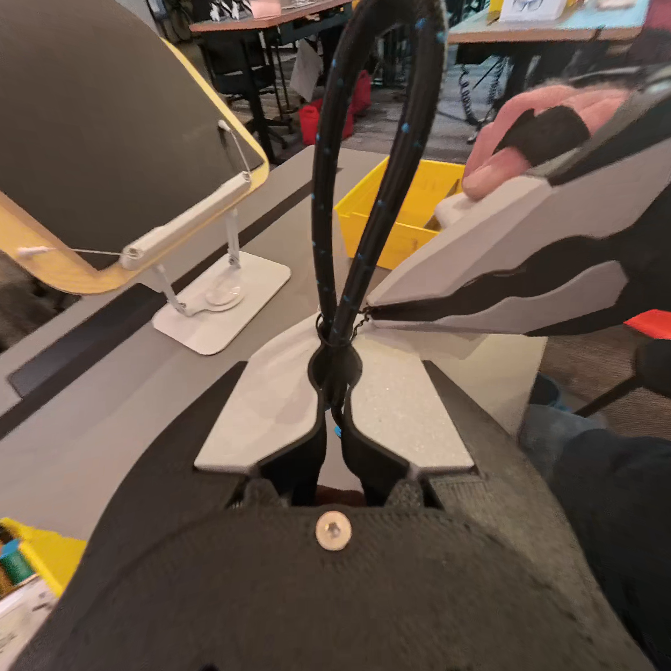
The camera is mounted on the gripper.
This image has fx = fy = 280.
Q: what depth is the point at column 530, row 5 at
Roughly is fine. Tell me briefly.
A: The camera is separated from the point at column 530, row 5 by 1.26 metres.
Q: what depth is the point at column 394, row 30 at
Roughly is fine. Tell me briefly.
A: The camera is separated from the point at column 394, row 30 by 3.25 metres.
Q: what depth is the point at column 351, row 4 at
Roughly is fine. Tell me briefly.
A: The camera is separated from the point at column 351, row 4 by 2.23 metres.
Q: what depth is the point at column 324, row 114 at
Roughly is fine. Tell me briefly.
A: The camera is separated from the point at column 324, row 114 by 0.07 metres.
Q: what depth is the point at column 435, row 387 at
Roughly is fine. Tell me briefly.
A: The camera is separated from the point at column 435, row 387 by 0.08 metres.
